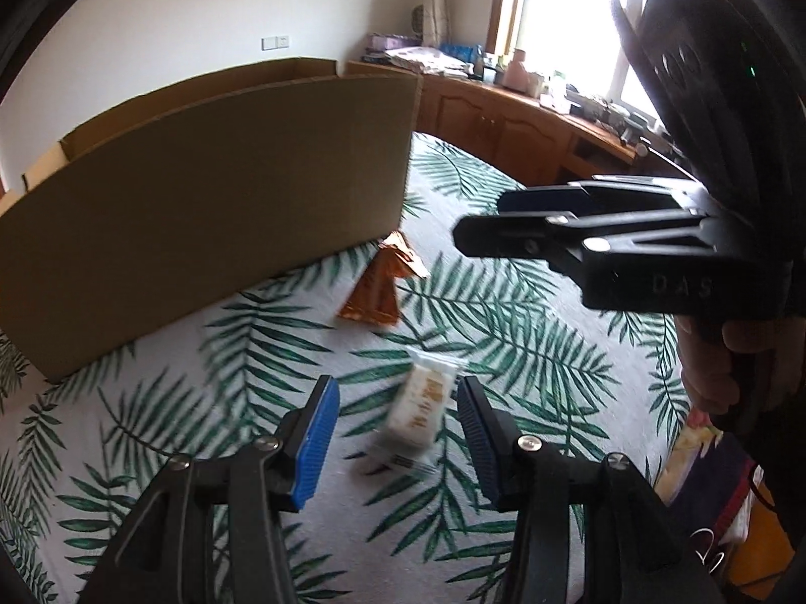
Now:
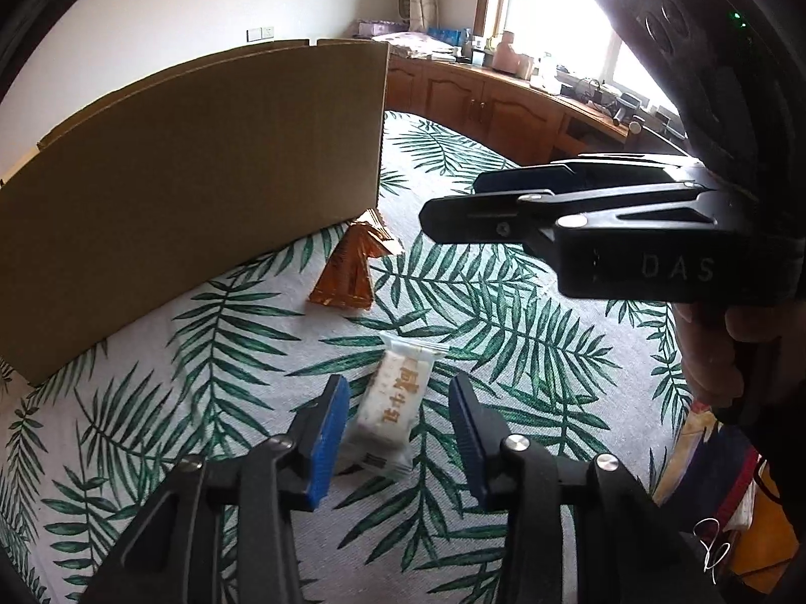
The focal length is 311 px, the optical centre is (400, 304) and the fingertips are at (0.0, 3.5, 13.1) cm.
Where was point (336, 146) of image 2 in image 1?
[368, 172]
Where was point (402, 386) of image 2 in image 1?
[428, 395]
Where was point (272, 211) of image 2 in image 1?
[304, 229]
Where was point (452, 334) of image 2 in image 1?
[470, 350]
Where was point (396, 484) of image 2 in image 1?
[420, 483]
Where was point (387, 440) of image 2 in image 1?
[414, 443]
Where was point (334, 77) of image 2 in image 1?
[367, 108]
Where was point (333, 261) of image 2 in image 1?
[363, 280]
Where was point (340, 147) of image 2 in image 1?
[371, 173]
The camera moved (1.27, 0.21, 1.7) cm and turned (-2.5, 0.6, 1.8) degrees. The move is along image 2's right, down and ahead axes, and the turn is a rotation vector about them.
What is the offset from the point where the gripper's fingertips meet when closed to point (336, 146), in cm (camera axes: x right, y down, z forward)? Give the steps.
Match in image 1: (368, 172)
Lens distortion: too large to triangulate
Estimated depth ~ 16.9 cm
Right of the camera ~ -3.9 cm
Down from the camera ~ -9.6 cm
From the fingertips = (right, down, depth) - fingertips = (-3.9, -9.6, 16.9) - (0.0, 3.5, 13.1) = (-3.9, -13.1, 3.8) cm
If I closed now, would that point be between the fingertips? no
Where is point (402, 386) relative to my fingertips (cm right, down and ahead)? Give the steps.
Match in image 1: (428, 395)
Lens distortion: small
Without the rotation = (428, 395) rotated by (2.5, -0.6, -1.8) degrees = (427, 380)
Disparity in x = 427 - 402 = 25 px
Pixels from centre = 427 - 400 = 27 px
Depth = (focal length * move right - pixels from centre * move ahead) / disparity = (311 * 1.27 - 27 * 1.7) / 25 = (394.97 - 45.9) / 25 = 349.07 / 25 = 14.0 cm
Right of the camera = (x - centre x) * depth / focal length = (402 - 400) * 14.0 / 311 = 0.1 cm
Down from the camera = (y - centre y) * depth / focal length = (386 - 304) * 14.0 / 311 = 3.7 cm
From the fingertips = (right, down, depth) - fingertips = (0.1, 3.7, 14.0) - (0.0, 3.5, 13.1) = (0.1, 0.2, 0.9) cm
If I closed now, would that point be between the fingertips? maybe
